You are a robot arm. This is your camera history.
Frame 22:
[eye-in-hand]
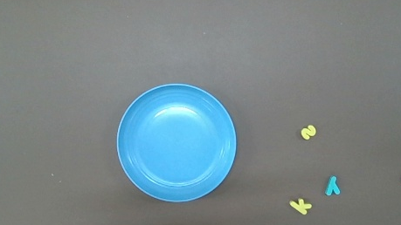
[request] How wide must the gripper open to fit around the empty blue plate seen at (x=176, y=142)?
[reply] roughly 0.199 m
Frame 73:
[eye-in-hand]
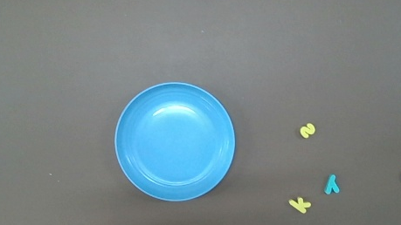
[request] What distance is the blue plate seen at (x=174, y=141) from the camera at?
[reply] roughly 0.576 m
